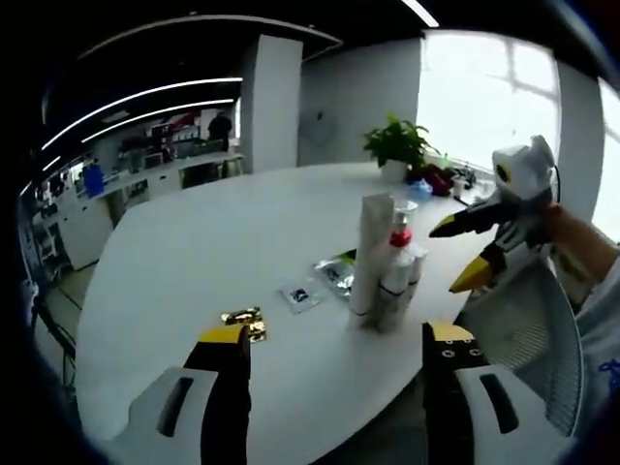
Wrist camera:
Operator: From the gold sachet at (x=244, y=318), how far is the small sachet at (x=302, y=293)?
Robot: Somewhere around 10.2 centimetres.
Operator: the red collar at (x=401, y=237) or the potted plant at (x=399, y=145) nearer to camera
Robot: Should be the red collar.
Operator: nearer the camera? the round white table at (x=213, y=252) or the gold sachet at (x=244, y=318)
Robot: The gold sachet is closest.
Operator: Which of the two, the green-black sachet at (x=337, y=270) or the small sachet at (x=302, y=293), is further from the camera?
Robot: I'd go with the green-black sachet.
